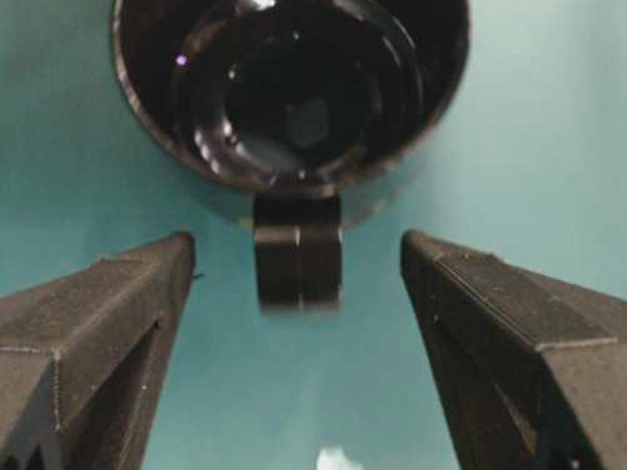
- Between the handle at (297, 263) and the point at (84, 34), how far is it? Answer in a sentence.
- They're about 11.5 centimetres apart.
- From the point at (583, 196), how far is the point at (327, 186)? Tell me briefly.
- Roughly 9.5 centimetres in a straight line.
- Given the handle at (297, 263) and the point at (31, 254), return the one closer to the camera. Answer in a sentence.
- That's the handle at (297, 263).
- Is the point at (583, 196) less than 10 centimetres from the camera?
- No.
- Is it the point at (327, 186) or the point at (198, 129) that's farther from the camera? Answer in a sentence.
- The farther one is the point at (198, 129).
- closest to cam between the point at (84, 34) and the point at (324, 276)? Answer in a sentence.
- It looks like the point at (324, 276) is nearer.
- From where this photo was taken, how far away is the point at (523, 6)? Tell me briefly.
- Maybe 22.0 centimetres.
